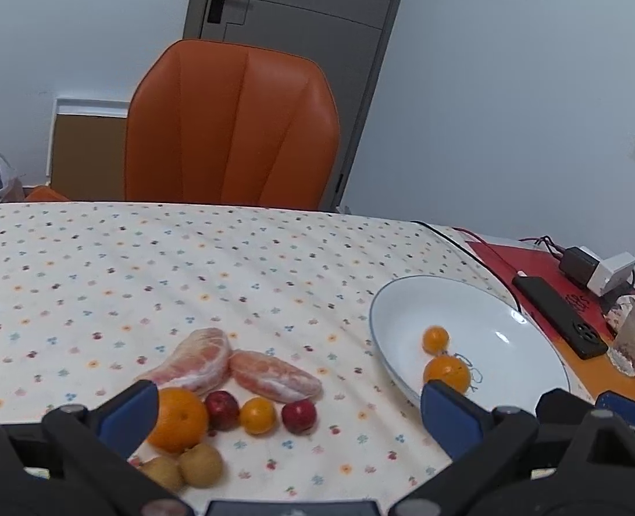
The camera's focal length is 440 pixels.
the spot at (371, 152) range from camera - 1945 mm
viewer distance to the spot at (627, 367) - 456 mm
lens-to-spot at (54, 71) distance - 1433 mm
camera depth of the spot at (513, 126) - 1151 mm
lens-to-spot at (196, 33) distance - 1557 mm
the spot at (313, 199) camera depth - 986 mm
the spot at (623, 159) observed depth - 809 mm
